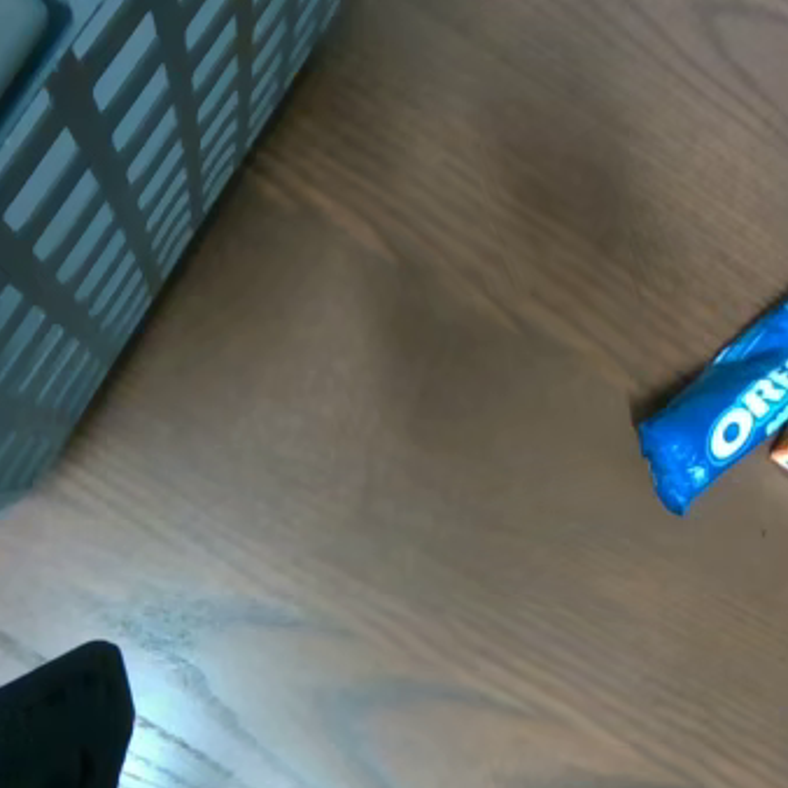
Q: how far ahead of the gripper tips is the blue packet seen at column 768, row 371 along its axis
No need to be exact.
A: 12 in along the approach axis.
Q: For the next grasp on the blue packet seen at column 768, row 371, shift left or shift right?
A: Confirmed: right.
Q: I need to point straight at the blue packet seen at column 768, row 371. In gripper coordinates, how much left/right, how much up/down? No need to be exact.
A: You'd move 6 in to the right and 3 in down.
